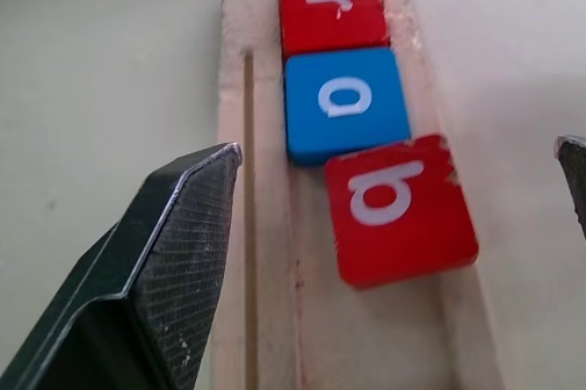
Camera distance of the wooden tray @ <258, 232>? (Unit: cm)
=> The depth is 10.8 centimetres.
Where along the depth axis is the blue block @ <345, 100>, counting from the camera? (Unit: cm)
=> Somewhere near 12.3 centimetres.
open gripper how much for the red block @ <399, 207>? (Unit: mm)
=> Maybe 30 millimetres.
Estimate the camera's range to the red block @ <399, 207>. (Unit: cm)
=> Its depth is about 10.4 centimetres.
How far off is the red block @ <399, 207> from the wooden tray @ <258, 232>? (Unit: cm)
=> I'd say 3.4 centimetres.
